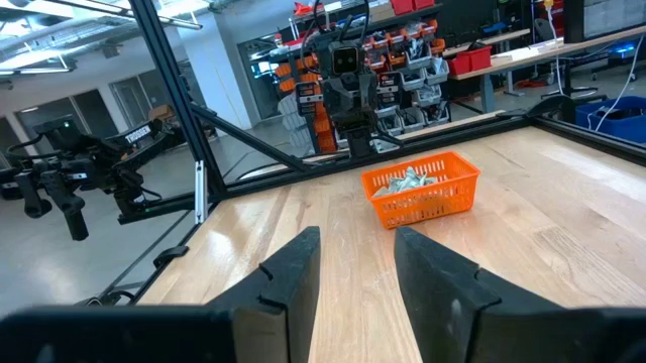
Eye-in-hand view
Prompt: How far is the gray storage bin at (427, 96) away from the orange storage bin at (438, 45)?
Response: 32.0 cm

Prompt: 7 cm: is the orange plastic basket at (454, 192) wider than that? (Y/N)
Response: Y

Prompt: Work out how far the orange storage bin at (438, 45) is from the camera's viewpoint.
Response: 209.1 cm

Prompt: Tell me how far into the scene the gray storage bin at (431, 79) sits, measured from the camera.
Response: 207.3 cm

